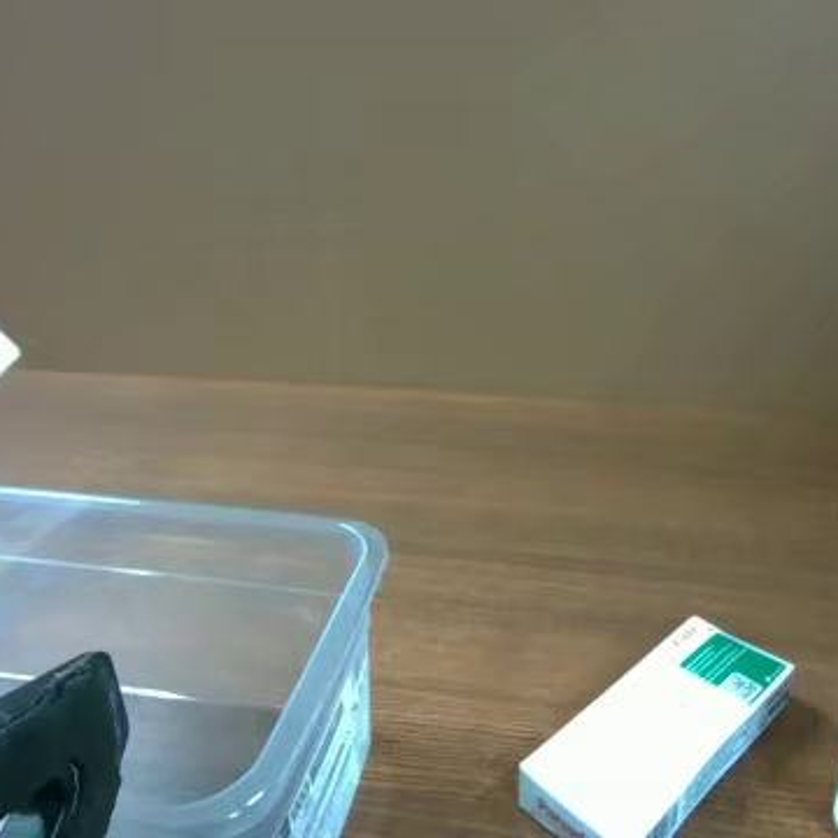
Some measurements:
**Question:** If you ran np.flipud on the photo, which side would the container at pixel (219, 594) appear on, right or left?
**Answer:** left

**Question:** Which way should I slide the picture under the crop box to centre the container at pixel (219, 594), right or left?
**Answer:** right

